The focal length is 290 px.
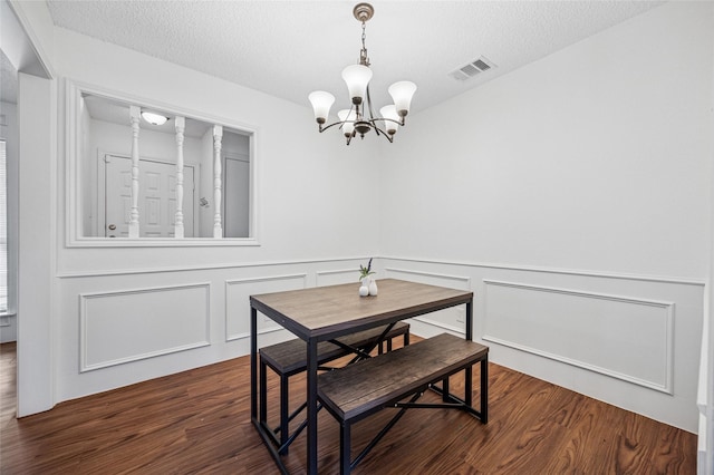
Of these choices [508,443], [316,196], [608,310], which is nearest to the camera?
[508,443]

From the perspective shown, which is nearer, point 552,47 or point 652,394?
point 652,394

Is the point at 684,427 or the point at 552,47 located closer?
the point at 684,427

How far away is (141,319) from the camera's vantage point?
2414mm

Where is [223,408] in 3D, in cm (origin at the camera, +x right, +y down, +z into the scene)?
(-93, 120, 206)

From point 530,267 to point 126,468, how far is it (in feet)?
9.93

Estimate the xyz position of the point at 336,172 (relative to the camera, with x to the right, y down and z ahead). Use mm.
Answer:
(-254, -804, 3633)

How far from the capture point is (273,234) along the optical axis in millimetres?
3137

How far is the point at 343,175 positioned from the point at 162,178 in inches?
106

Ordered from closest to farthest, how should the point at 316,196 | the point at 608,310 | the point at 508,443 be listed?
the point at 508,443, the point at 608,310, the point at 316,196

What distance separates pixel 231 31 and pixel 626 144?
292 centimetres

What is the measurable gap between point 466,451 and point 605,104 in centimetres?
252

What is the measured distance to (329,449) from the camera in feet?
5.44

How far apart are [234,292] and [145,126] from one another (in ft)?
9.71

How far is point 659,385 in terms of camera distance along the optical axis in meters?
1.92

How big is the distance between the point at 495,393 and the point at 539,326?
687mm

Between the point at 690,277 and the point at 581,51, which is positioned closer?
the point at 690,277

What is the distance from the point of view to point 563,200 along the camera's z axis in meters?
2.36

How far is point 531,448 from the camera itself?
1.67 metres

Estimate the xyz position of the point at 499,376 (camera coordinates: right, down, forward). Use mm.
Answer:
(1224, 1196, 2537)

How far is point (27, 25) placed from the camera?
5.13 feet

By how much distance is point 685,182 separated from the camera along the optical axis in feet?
6.02

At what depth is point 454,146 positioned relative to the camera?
3.14 m
